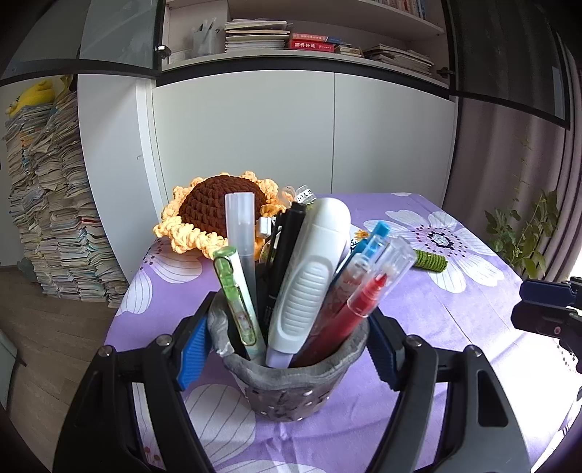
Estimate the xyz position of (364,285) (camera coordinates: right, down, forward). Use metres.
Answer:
(0.026, 0.017, 0.076)

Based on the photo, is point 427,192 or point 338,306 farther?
point 427,192

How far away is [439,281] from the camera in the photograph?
0.241 metres

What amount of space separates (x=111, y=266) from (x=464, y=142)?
1.539 metres

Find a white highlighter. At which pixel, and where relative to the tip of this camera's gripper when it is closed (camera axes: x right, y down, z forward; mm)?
(309,276), offset (6, -21, -53)

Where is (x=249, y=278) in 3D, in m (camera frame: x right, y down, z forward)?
(-0.019, 0.018, 0.097)

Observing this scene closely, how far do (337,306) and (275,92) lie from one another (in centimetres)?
60.0

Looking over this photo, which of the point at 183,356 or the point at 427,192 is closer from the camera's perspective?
the point at 183,356

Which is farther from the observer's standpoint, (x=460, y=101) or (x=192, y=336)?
(x=460, y=101)

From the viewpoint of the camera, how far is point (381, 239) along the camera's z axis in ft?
0.246

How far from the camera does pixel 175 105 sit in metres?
0.471

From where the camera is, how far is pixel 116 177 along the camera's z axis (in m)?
0.475

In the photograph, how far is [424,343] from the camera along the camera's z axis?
6.7cm

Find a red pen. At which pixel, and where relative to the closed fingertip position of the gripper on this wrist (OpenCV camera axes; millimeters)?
[349,312], offset (22, -6, -51)

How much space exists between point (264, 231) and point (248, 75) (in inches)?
18.76

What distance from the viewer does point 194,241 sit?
0.250 meters

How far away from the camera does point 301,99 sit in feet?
1.743

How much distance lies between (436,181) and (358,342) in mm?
909

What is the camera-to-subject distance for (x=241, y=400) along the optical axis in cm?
13.4

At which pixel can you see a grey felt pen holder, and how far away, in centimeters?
[287,385], 6.7 centimeters
